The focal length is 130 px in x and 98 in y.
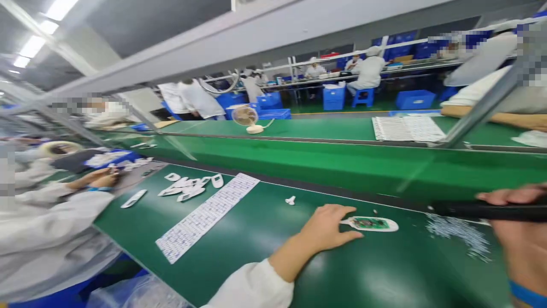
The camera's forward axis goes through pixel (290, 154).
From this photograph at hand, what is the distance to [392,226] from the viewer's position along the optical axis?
308mm

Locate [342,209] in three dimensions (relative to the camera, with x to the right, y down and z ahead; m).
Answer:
(0.125, 0.177, 0.320)

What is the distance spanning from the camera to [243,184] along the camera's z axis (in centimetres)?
51.2

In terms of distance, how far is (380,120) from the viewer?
30.65 inches

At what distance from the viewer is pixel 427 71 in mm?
2528

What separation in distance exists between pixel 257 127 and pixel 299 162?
48.8 cm

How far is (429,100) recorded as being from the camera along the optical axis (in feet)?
8.023

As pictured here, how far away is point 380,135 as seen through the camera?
2.096 feet

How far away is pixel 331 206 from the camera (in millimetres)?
333

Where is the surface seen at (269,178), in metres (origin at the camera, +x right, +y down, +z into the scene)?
(-0.097, 0.158, 0.629)

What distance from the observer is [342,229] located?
0.306 m

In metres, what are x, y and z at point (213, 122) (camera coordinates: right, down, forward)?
(-0.992, -0.522, 1.720)

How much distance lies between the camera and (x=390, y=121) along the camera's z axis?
0.754m
